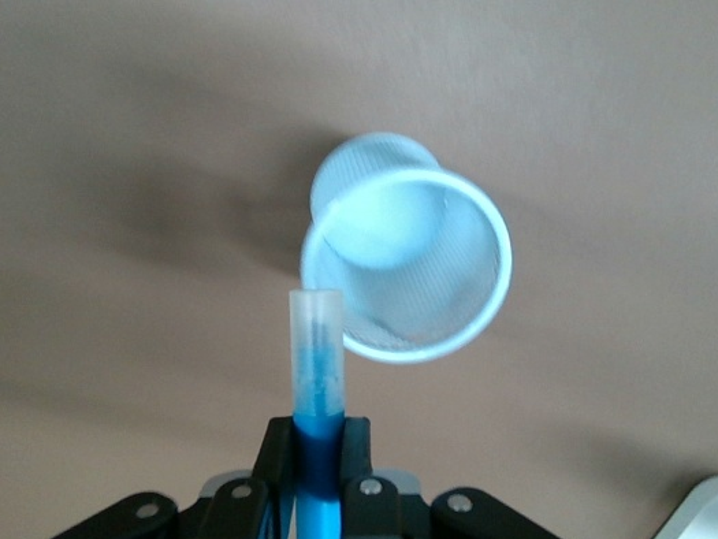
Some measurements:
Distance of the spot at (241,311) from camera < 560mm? yes
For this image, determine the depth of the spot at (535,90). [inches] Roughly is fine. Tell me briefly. Relative to the camera, the spot at (535,90) sits at a depth of 11in.
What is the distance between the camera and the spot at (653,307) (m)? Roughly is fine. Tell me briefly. The spot at (653,307) is at a depth of 0.35m.
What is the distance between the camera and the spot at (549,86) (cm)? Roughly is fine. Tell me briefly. The spot at (549,86) appears at a camera distance of 29cm.
